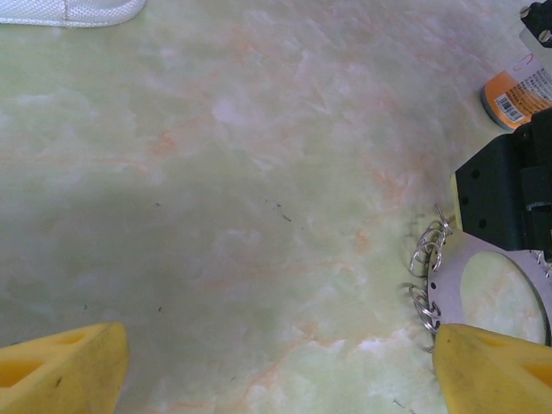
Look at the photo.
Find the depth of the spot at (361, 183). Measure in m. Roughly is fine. 0.22 m
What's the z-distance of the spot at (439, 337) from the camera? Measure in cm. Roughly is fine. 9 cm
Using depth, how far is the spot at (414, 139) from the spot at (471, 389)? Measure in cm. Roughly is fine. 22 cm
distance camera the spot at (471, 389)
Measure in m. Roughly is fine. 0.08 m
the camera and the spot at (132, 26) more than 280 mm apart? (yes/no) no
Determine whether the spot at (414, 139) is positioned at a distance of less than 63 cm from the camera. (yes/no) yes
